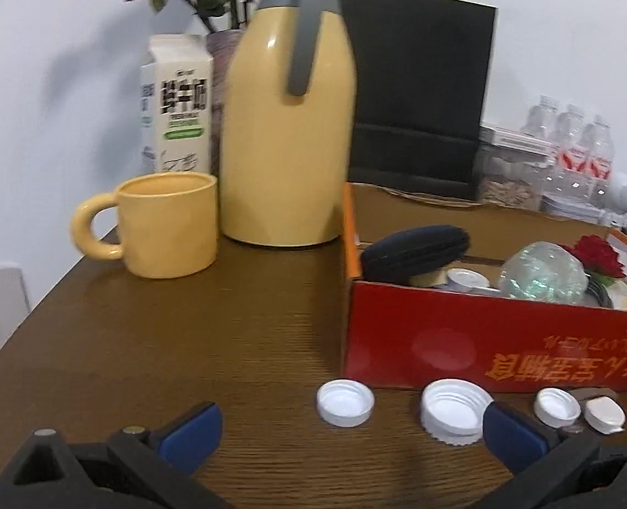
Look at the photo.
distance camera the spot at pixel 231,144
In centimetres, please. 40.3
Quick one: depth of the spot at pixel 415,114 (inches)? 20.4
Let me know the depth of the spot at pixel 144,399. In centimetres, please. 21.2
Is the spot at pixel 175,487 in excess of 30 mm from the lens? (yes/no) yes
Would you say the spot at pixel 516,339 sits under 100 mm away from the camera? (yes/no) no
